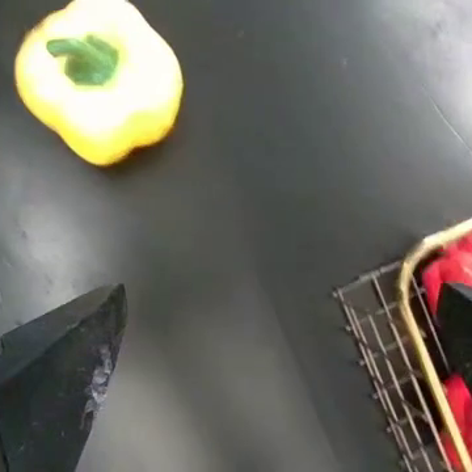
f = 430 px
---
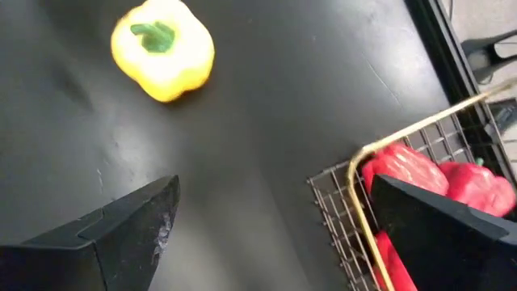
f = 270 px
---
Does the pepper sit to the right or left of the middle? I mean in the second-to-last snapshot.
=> Left
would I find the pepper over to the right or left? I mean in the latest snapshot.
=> Left
